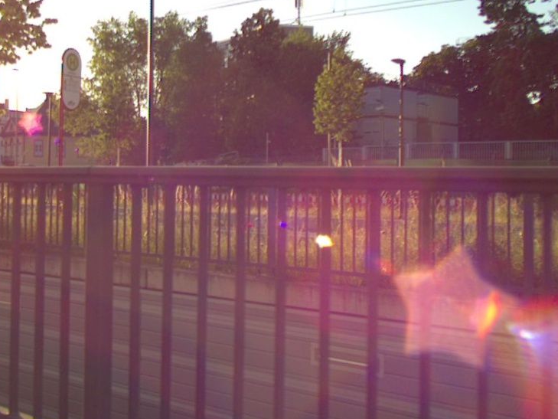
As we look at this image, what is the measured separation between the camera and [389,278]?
25.8 feet

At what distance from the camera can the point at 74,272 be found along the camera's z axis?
30.8 ft

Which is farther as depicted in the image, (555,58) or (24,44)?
(555,58)

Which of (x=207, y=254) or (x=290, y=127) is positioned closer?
(x=207, y=254)

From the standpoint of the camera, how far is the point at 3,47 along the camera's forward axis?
40.5 ft

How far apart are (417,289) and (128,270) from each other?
3265 millimetres

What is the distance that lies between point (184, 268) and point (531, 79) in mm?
42414

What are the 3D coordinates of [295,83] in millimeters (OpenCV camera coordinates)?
(1298, -10357, 65917)

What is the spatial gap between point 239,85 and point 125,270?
215ft

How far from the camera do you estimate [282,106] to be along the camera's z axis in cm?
6659

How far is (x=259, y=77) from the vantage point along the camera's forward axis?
2906 inches

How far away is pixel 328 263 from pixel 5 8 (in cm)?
702

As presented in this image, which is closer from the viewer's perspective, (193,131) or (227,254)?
(227,254)

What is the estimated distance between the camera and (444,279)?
7.32 metres

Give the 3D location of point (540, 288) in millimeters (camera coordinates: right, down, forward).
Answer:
(2274, 670, 7577)

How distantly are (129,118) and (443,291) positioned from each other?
24.0 meters

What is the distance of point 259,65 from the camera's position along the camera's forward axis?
76416 millimetres

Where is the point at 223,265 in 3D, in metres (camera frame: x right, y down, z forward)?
(-0.67, 0.64, 9.13)

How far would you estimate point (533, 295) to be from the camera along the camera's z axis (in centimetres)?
692

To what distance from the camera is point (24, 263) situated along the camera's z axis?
987 cm

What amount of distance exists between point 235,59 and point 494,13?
23.5 meters

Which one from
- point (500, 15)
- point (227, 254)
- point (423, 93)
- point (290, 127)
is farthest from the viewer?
point (423, 93)

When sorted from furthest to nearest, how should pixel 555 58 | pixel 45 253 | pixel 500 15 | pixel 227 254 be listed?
1. pixel 500 15
2. pixel 555 58
3. pixel 45 253
4. pixel 227 254
